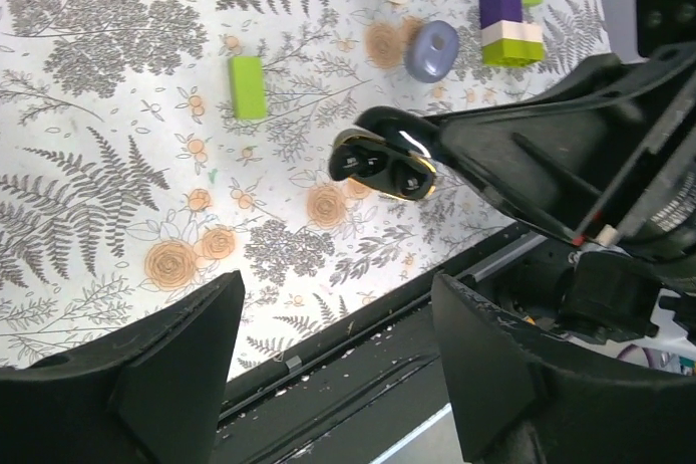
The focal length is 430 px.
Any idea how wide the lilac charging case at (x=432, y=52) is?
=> 4.6 cm
